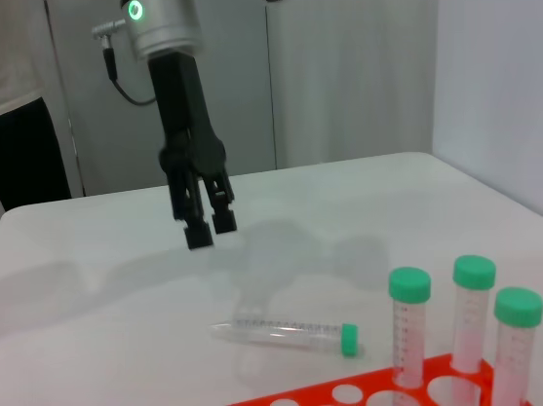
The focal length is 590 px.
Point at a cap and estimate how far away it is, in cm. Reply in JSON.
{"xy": [409, 283], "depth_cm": 29.9}
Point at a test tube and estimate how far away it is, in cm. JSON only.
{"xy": [518, 304], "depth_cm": 28.6}
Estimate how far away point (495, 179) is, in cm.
74.8
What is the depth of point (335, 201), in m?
0.747
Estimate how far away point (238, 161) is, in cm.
211.4
